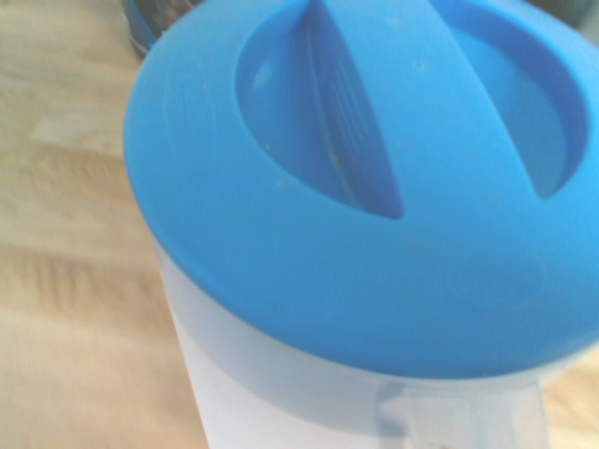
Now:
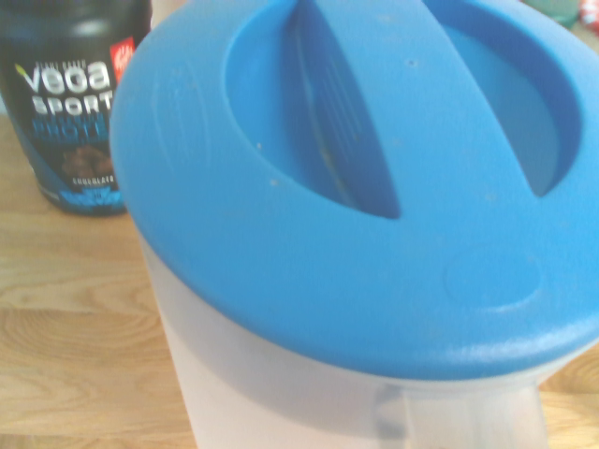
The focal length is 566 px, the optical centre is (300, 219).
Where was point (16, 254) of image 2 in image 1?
[102, 102]
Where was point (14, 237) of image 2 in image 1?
[102, 85]
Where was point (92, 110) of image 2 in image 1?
out of view
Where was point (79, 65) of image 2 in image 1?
out of view
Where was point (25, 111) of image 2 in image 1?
out of view
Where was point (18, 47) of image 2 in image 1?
out of view
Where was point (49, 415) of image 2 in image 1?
[116, 251]
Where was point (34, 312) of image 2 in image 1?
[113, 158]
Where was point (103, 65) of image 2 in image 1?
out of view
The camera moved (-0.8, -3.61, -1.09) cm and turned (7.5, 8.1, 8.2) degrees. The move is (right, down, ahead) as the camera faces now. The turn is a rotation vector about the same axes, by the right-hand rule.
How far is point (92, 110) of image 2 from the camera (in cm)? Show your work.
In image 1: out of view, so can't triangulate
Estimated depth ≈ 40.5 cm
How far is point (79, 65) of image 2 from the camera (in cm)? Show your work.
In image 1: out of view, so can't triangulate
Estimated depth ≈ 37.5 cm
